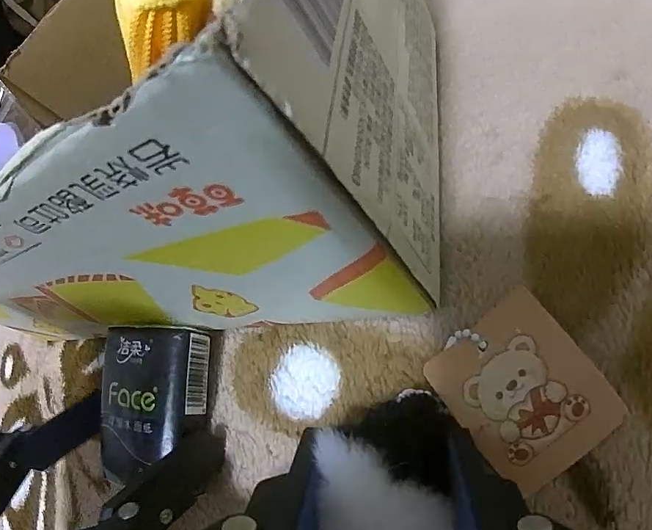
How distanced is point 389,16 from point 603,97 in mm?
86

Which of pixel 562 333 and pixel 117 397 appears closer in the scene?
pixel 562 333

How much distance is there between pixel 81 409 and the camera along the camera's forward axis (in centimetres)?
17.8

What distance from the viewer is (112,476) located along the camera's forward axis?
0.151 metres

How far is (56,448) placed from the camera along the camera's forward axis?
0.165 metres

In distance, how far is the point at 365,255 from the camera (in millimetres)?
104

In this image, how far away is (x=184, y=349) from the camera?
157 mm

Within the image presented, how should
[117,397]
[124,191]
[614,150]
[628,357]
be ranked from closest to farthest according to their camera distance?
1. [124,191]
2. [628,357]
3. [614,150]
4. [117,397]

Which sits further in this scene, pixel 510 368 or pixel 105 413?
pixel 105 413

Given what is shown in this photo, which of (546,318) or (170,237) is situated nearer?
(170,237)

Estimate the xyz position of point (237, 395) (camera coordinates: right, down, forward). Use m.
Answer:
(-0.034, 0.048, 0.164)

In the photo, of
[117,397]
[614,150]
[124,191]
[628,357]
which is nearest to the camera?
[124,191]

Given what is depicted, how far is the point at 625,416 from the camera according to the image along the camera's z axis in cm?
9.6

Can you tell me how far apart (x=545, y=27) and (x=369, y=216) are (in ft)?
0.497

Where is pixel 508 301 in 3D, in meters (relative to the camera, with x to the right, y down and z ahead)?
(0.054, 0.010, 0.127)

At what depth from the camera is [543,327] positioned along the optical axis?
0.117 meters

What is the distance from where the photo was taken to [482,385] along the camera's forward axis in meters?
0.121

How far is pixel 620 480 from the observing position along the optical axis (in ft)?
0.298

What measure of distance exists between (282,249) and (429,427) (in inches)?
2.45

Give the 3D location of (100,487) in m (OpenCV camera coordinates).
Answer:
(-0.119, 0.106, 0.189)

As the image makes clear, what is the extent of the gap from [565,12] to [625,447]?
18.5 centimetres

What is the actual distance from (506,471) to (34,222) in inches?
5.36

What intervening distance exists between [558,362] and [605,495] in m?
0.040
